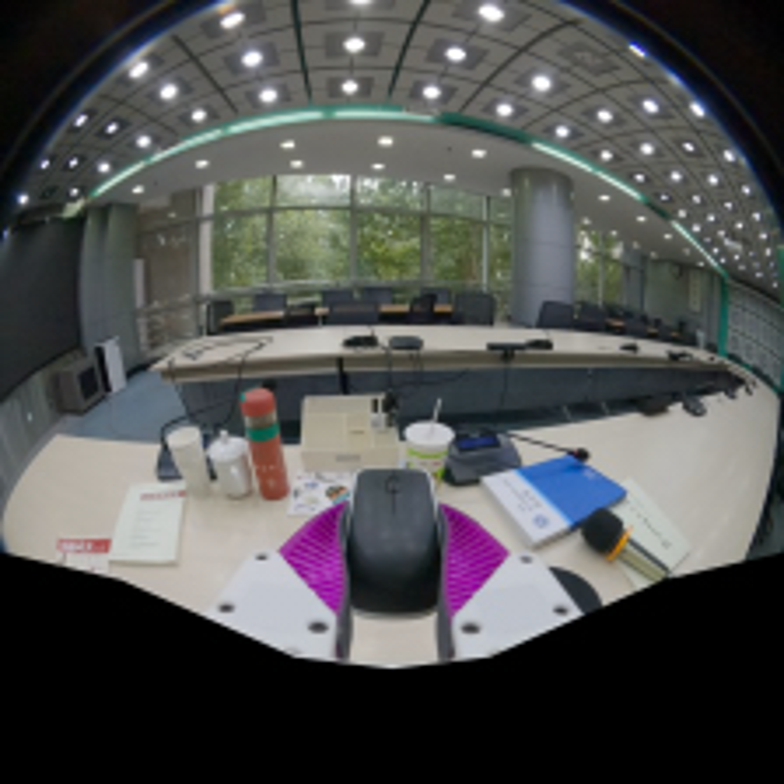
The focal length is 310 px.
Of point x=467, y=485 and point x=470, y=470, point x=470, y=470 is higher.
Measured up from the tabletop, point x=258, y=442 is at 5.4 inches.
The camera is 16.4 inches above the tabletop.
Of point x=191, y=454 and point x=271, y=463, point x=271, y=463 is lower.
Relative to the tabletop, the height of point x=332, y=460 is 1.1 inches.
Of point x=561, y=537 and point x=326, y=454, point x=561, y=537 is lower.
